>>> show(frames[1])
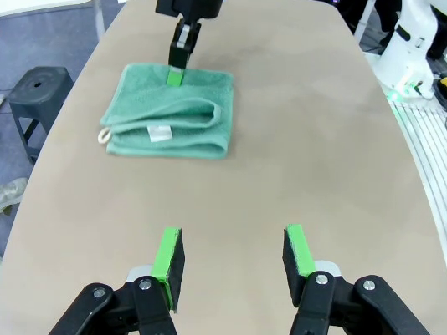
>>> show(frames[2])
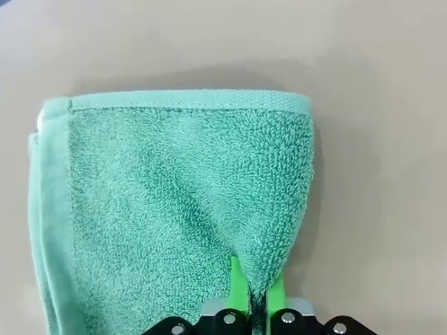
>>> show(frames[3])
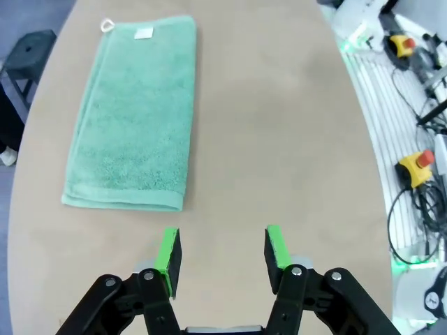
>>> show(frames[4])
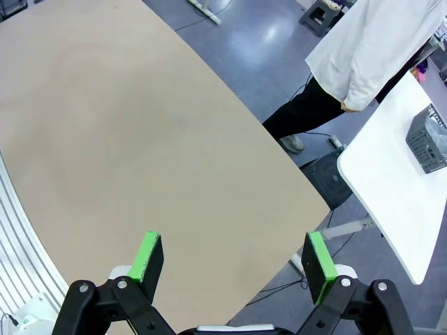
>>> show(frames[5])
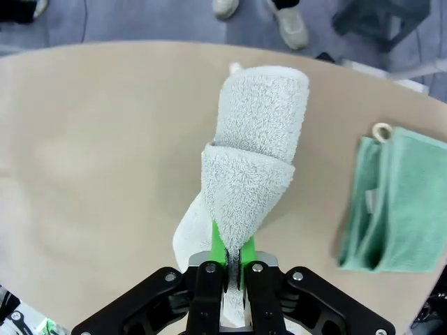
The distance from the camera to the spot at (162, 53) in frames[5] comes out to 11.2 in.
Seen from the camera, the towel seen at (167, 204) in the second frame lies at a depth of 5.7 in.
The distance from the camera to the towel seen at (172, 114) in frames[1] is 17.3 in.
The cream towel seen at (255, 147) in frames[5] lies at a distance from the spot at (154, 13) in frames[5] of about 52.0 in.
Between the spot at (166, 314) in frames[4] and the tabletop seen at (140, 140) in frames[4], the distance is 14.9 in.
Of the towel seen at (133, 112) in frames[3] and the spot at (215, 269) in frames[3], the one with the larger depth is the towel seen at (133, 112) in frames[3].
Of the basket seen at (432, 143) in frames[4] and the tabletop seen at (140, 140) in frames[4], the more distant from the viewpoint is the basket.
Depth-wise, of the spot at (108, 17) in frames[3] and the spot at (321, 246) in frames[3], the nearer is the spot at (321, 246) in frames[3].
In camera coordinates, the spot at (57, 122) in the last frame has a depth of 12.8 in.
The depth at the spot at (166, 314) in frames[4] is 17.1 in.
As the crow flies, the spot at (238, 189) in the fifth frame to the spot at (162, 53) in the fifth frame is 9.4 in.
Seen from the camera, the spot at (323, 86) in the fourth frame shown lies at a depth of 38.6 in.
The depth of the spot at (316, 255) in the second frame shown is 6.1 in.
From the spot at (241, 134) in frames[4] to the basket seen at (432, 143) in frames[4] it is 33.5 in.
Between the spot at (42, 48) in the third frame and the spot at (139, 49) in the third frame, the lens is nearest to the spot at (139, 49) in the third frame.
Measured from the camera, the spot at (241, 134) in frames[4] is 25.1 in away.
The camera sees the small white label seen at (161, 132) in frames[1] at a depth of 16.6 in.
